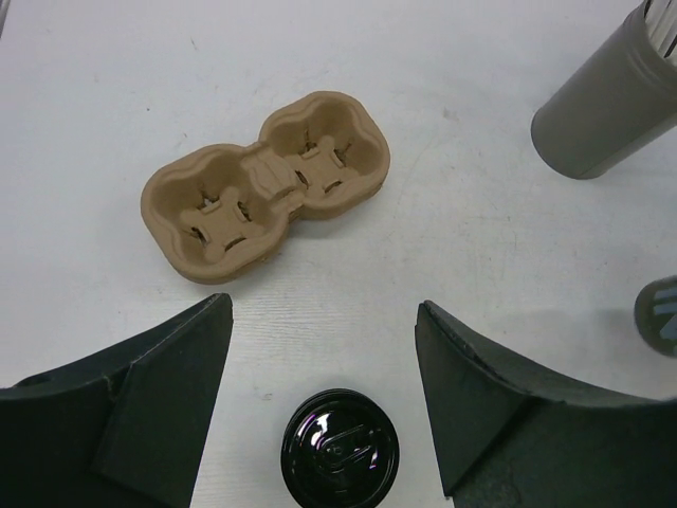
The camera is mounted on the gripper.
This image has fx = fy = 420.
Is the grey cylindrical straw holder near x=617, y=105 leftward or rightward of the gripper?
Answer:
Right
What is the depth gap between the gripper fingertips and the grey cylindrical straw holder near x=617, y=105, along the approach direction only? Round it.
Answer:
Roughly 10 inches
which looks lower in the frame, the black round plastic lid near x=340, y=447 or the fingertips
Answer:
The black round plastic lid near x=340, y=447
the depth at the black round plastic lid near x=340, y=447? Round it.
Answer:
Roughly 13 inches
